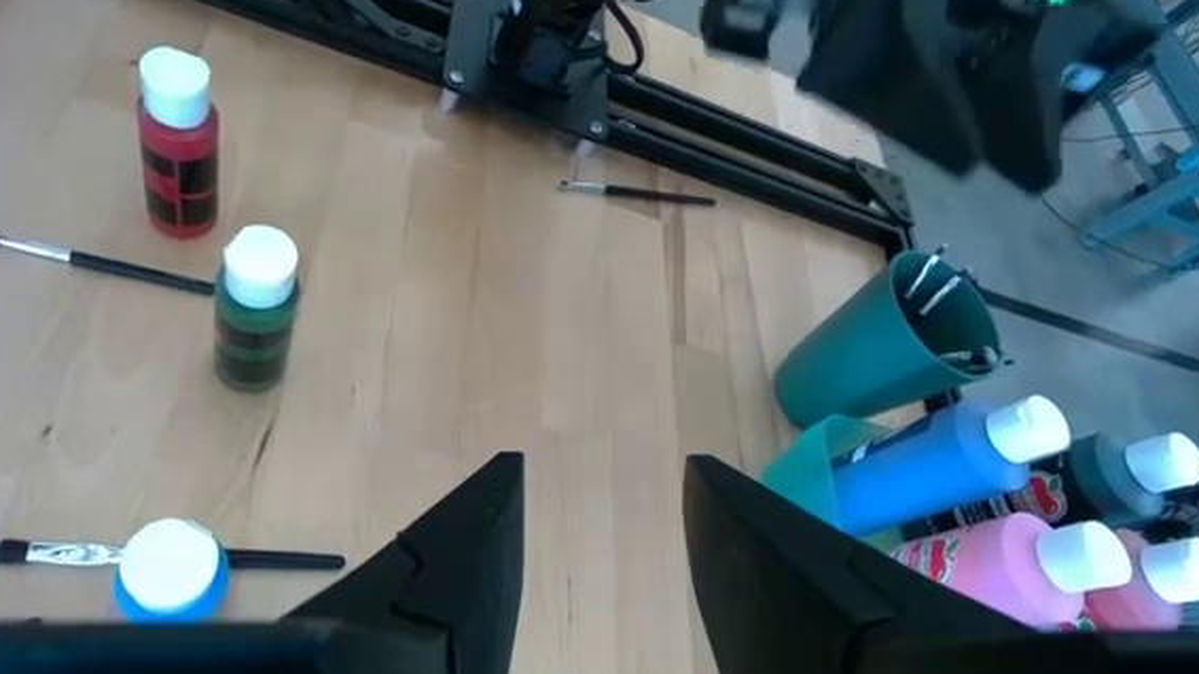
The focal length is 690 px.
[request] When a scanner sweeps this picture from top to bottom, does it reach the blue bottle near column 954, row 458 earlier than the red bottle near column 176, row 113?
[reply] no
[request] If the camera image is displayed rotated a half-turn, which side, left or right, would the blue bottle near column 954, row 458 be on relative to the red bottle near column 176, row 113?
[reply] left
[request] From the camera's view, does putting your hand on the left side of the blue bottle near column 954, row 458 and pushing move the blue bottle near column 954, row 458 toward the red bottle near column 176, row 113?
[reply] no
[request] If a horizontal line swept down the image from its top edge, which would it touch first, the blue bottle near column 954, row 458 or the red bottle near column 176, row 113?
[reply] the red bottle
